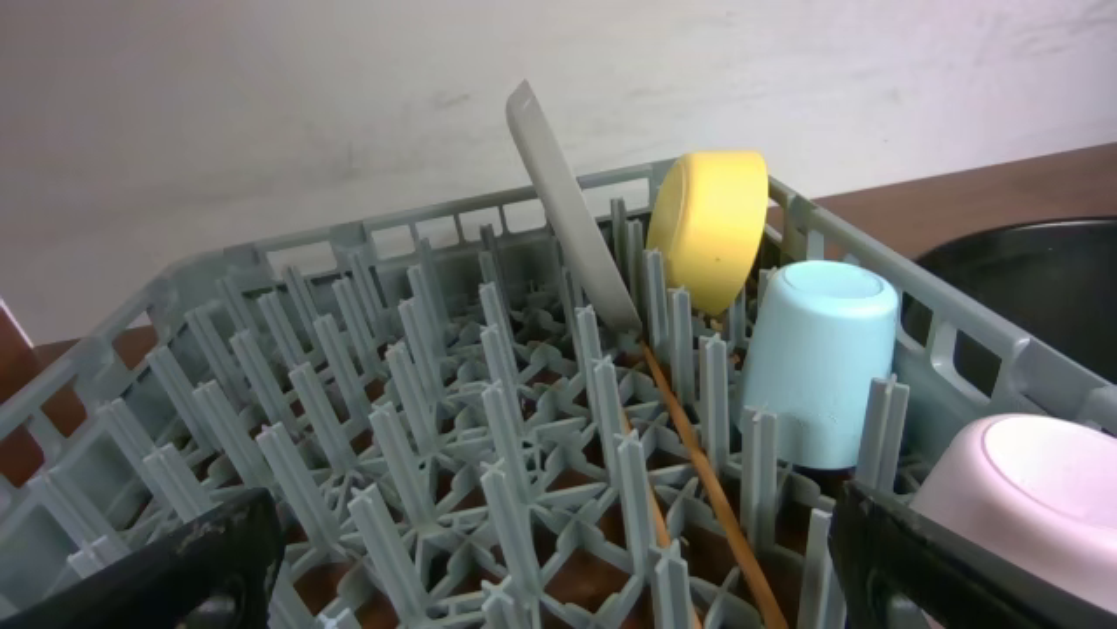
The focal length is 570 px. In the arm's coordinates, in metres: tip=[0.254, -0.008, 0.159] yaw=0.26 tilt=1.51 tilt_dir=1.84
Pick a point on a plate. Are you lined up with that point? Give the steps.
Plate: at (568, 201)
Where the gripper would land if lowered straight down: below the picture
Offset right in the picture ≈ 0.000 m
Offset up in the picture ≈ 0.242 m
Picture right, in the arm's axes = (cos(yaw), sin(yaw)) = (cos(0.26), sin(0.26)) = (0.966, 0.257)
Picture up, in the arm's axes = (-sin(yaw), cos(yaw)) = (-0.257, 0.966)
Move = offset right * picture right + offset up * picture up = 0.000 * (0.966, 0.257) + 0.242 * (-0.257, 0.966) = (-0.062, 0.234) m
Target = tip + move = (0.254, -0.008) + (-0.062, 0.234) = (0.192, 0.226) m
Distance to move = sqrt((-0.062)^2 + 0.234^2) = 0.242 m
Lined up (within 0.02 m)? 0.242 >= 0.02, so no
